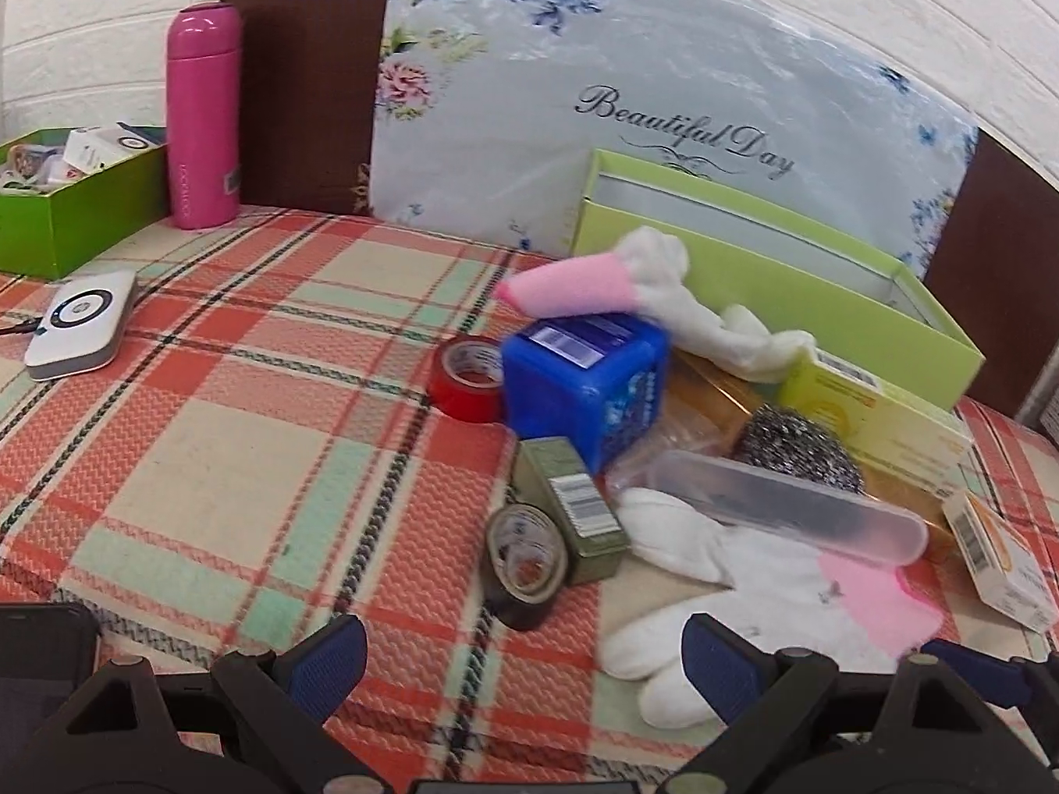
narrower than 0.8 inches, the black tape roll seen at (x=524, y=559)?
Nope

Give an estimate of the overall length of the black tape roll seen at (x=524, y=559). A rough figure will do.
Around 2 inches

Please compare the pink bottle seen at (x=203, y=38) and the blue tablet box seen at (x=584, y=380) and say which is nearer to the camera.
The blue tablet box

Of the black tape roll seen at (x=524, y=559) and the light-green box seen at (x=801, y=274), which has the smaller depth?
The black tape roll

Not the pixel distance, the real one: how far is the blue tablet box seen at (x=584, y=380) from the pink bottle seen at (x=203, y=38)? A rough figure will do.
Around 16 inches

